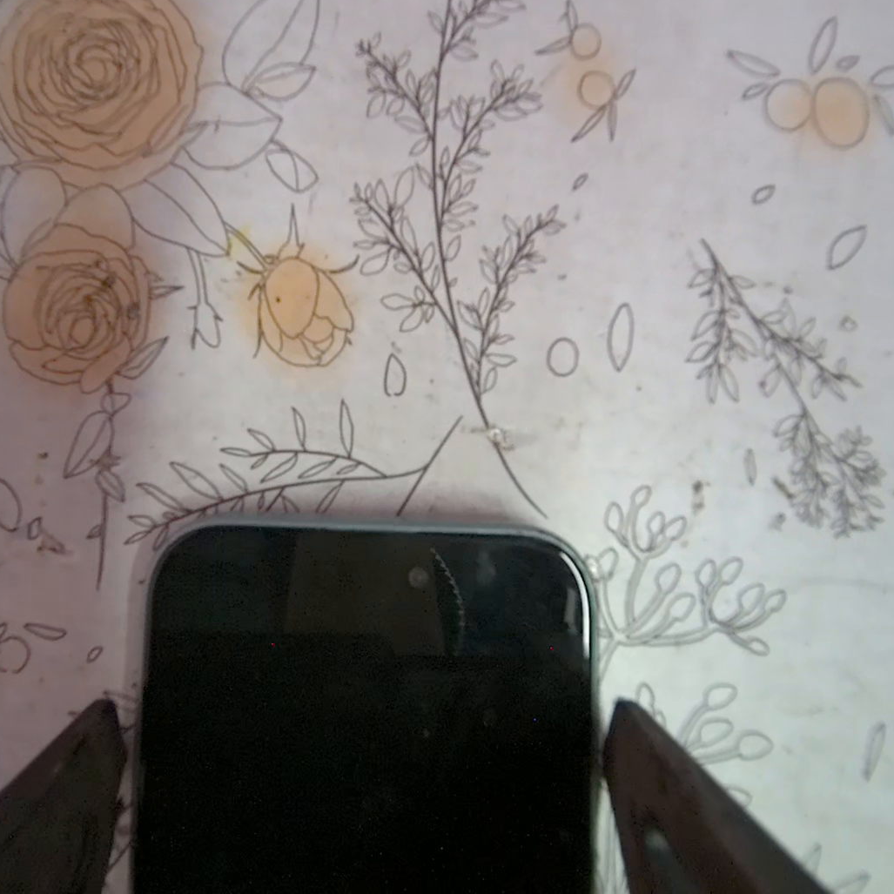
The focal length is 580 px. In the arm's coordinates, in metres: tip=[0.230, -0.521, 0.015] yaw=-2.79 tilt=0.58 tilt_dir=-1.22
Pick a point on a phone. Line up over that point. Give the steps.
Phone: pixel (366, 709)
Going straight down, the gripper lands at: (365, 735)
Gap right in the image ~ 0.000 m
Gap up in the image ~ 0.003 m
Image right, in the arm's axes = (cos(yaw), sin(yaw)) = (cos(-2.79), sin(-2.79)) = (-0.939, -0.344)
Image up, in the arm's axes = (-sin(yaw), cos(yaw)) = (0.344, -0.939)
Move = gap right * image right + gap up * image up = 0.000 * (-0.939, -0.344) + 0.003 * (0.344, -0.939) = (0.001, -0.003) m
New position = tip + move = (0.230, -0.521) + (0.001, -0.003) = (0.231, -0.524) m
Distance to move = sqrt(0.001**2 + (-0.003)**2) = 0.003 m
Already lined up (within 0.02 m)? 0.003 < 0.02, so yes
